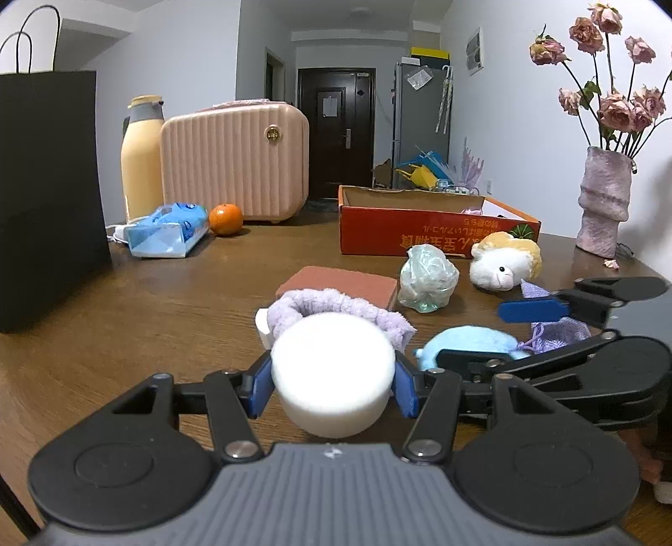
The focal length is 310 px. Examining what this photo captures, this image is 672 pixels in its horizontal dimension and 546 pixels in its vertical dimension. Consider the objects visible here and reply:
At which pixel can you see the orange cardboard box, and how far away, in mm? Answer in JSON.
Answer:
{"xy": [420, 235], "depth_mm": 438}

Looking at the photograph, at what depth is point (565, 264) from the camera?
1.494ft

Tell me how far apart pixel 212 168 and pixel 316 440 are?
54.8cm

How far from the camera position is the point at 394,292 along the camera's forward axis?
288 millimetres

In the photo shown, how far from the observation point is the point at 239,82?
7.821 feet

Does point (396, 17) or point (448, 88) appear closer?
point (448, 88)

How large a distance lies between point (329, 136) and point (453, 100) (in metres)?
2.414

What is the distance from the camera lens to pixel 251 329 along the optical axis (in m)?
0.275

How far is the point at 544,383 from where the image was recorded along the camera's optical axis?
0.341 ft

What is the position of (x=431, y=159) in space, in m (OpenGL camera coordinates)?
(0.808, 1.007, -2.401)

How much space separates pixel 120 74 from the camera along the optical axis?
2.255 metres

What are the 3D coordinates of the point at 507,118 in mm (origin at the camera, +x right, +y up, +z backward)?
(992, 929, -1422)

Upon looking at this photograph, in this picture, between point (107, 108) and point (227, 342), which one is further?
point (107, 108)

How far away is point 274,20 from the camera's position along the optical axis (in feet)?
9.249

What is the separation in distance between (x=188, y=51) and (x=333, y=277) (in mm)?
3199

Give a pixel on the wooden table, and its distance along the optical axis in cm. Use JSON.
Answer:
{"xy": [168, 303], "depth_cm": 31.4}

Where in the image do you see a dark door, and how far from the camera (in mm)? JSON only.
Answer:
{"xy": [336, 130], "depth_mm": 4467}

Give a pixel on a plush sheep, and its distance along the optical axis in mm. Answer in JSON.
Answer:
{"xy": [504, 261], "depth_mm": 334}

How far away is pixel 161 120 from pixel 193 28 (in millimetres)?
2700

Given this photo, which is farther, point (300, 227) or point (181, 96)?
point (181, 96)

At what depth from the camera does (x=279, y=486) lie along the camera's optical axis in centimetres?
4.8

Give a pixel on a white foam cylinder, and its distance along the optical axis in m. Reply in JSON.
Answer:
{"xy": [332, 374], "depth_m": 0.126}
